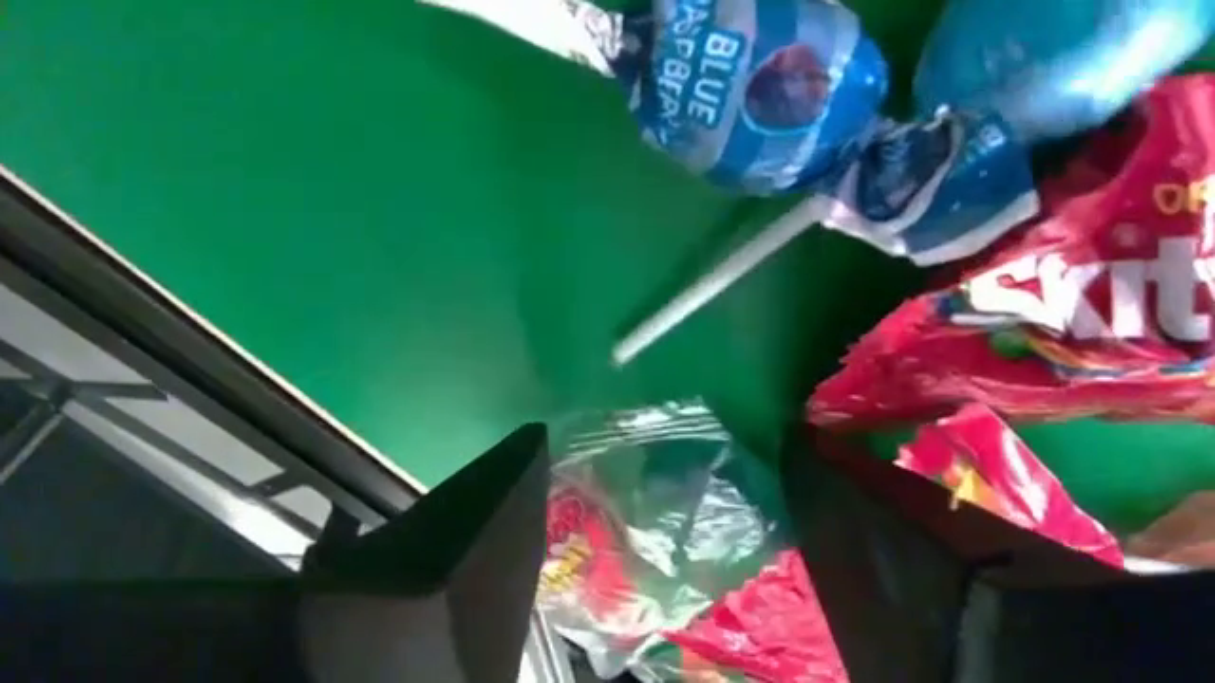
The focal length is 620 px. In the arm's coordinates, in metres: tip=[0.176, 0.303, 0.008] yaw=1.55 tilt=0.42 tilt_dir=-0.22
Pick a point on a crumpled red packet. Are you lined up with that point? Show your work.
Crumpled red packet: pixel (654, 522)
Spot straight below the gripper: (677, 436)
Error right in the picture ≈ -0.004 m
Error up in the picture ≈ -0.013 m
Picture right, in the arm's axes = (cos(yaw), sin(yaw)) = (cos(1.55), sin(1.55)) = (0.021, 1.000)
Picture up, in the arm's axes = (-sin(yaw), cos(yaw)) = (-1.000, 0.021)
Move = error right · picture right + error up · picture up = -0.004 · (0.021, 1.000) + (-0.013) · (-1.000, 0.021) = (0.013, -0.004) m
Target = tip + move = (0.176, 0.303) + (0.013, -0.004) = (0.189, 0.299) m
Length of the move = √(0.013² + (-0.004)²) = 0.014 m
Lined up (within 0.02 m)? 0.014 < 0.02, so yes
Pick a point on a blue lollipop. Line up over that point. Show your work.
Blue lollipop: pixel (762, 86)
Spot straight below the gripper: (677, 436)
Error right in the picture ≈ 0.005 m
Error up in the picture ≈ 0.064 m
Picture right, in the arm's axes = (cos(yaw), sin(yaw)) = (cos(1.55), sin(1.55)) = (0.021, 1.000)
Picture up, in the arm's axes = (-sin(yaw), cos(yaw)) = (-1.000, 0.021)
Move = error right · picture right + error up · picture up = 0.005 · (0.021, 1.000) + 0.064 · (-1.000, 0.021) = (-0.064, 0.006) m
Target = tip + move = (0.176, 0.303) + (-0.064, 0.006) = (0.112, 0.309) m
Length of the move = √((-0.064)² + 0.006²) = 0.064 m
Lined up to begin with (within 0.02 m)? 0.064 ≥ 0.02, so no
